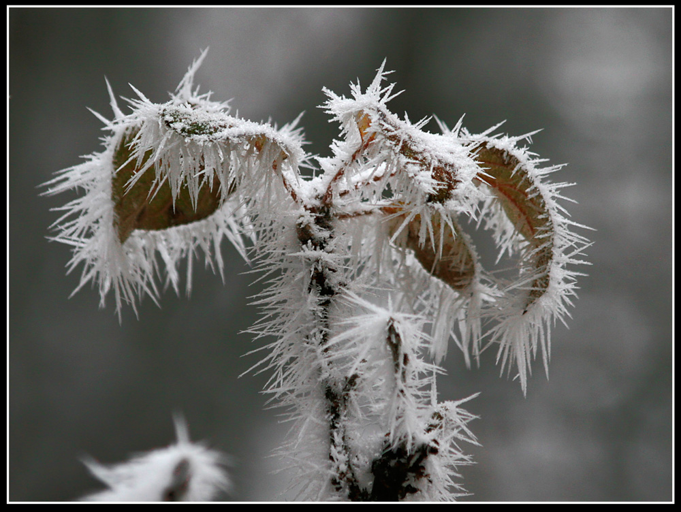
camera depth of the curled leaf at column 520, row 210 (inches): 5
